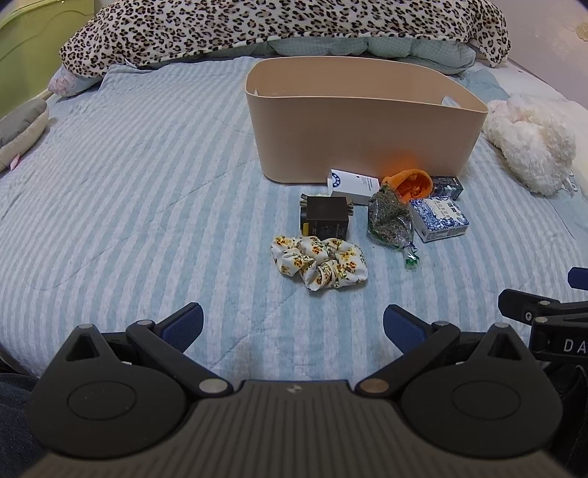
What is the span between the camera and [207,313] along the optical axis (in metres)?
0.22

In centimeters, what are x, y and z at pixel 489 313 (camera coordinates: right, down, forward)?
(19.7, 7.5, 21.8)

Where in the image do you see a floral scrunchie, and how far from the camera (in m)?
[319,263], 0.237 m

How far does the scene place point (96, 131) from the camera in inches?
16.54

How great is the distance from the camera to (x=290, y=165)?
296 mm

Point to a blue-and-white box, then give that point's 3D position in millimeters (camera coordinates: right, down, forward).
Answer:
(439, 218), at (152, -22, 260)

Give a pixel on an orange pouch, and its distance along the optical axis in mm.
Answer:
(411, 183), 290 mm

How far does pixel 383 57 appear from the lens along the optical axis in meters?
0.73

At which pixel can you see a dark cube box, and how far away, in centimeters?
(325, 218), 24.8 centimeters

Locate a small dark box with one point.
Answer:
[446, 185]

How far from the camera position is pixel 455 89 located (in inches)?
12.12

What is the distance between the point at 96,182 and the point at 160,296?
0.24m

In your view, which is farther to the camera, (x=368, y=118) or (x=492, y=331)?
(x=368, y=118)

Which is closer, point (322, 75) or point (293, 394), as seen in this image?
point (293, 394)

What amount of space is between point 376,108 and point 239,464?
0.890 feet

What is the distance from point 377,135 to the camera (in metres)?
0.26

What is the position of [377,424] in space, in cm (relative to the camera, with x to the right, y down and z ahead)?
(1.7, 3.9, 4.6)

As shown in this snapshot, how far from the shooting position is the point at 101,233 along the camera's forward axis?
267mm

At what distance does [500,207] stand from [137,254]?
457mm

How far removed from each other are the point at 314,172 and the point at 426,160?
13.3 centimetres

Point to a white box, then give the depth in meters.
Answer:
[352, 183], 0.290 meters

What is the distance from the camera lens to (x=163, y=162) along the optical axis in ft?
1.14

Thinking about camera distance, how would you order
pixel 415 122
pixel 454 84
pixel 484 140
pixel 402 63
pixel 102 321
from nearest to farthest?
pixel 102 321 → pixel 415 122 → pixel 454 84 → pixel 402 63 → pixel 484 140
